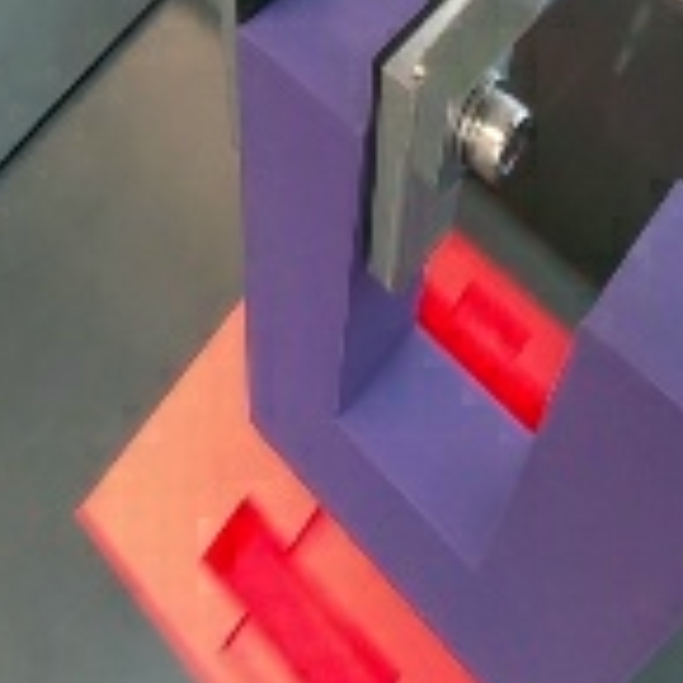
In the comparison between pixel <341, 247> and pixel <595, 49>, the closer to the camera is pixel <341, 247>.
In the comparison between pixel <449, 383> and pixel <167, 25>, the closer to the camera is pixel <449, 383>.
In the comparison between pixel <478, 294> and pixel <247, 647>, the closer to the camera is pixel <247, 647>.
Straight-line distance, pixel <341, 247> to pixel <478, 294>: 0.30 meters.
Along the camera's viewing axis, pixel <496, 105> is 0.11 meters out.
